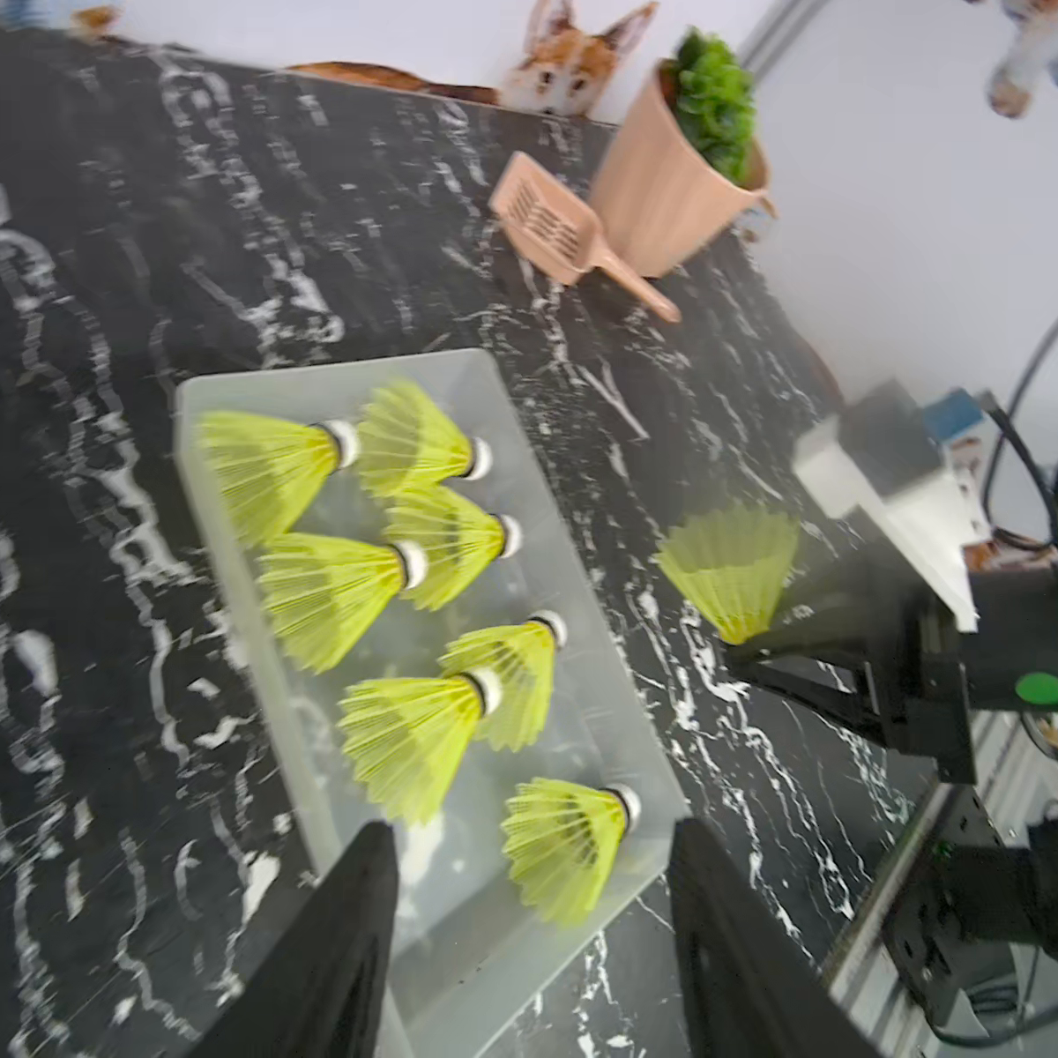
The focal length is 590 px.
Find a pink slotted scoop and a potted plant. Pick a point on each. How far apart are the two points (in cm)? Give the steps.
Pink slotted scoop: pixel (553, 229), depth ≈ 53.3 cm
Potted plant: pixel (682, 174), depth ≈ 47.4 cm
Difference across the image ≈ 10.4 cm
Depth difference = 53.3 - 47.4 = 5.9 cm
Distance = √(difference across the image² + depth difference²) = √(10.4² + 5.9²) = 12.0 cm
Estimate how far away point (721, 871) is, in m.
0.080
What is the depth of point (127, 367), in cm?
30.6
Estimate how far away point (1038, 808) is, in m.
0.606
